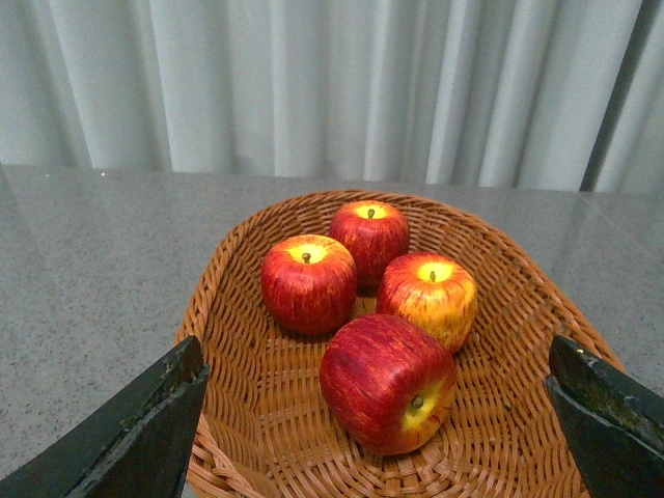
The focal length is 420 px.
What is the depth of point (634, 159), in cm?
63.0
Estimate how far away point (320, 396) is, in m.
0.26
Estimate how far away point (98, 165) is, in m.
0.66
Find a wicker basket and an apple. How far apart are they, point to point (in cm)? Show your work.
Wicker basket: at (271, 440), depth ≈ 23.3 cm
Apple: at (388, 376), depth ≈ 19.6 cm
Gap in the image plane ≈ 7.7 cm
Depth gap = 23.3 − 19.6 = 3.7 cm
Distance = √(gap in the image plane² + depth gap²) = √(7.7² + 3.7²) = 8.5 cm
